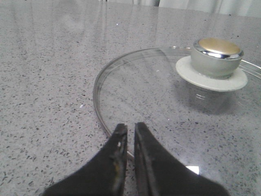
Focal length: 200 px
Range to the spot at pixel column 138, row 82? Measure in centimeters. 24.8 cm
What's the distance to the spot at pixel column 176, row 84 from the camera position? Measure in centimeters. 25.2 cm
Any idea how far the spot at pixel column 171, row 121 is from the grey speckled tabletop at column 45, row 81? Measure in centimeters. 14.8 cm
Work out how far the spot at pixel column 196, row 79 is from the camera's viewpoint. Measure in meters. 0.198 m
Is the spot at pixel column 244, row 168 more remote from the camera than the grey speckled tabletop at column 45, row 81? no
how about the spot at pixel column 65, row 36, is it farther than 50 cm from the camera no
